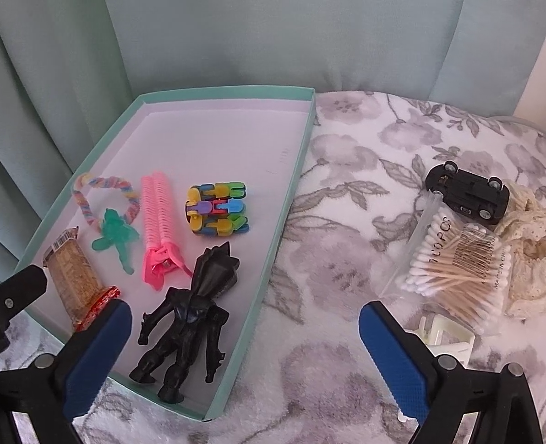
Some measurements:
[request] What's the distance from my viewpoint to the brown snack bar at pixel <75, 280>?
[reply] 0.178 metres
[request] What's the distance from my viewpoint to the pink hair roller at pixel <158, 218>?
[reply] 0.203 metres
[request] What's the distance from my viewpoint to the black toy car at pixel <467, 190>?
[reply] 0.183 metres
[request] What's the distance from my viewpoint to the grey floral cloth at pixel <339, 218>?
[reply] 0.213 metres
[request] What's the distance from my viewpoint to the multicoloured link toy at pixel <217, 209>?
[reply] 0.189 metres
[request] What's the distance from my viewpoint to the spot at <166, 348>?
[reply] 0.153 metres
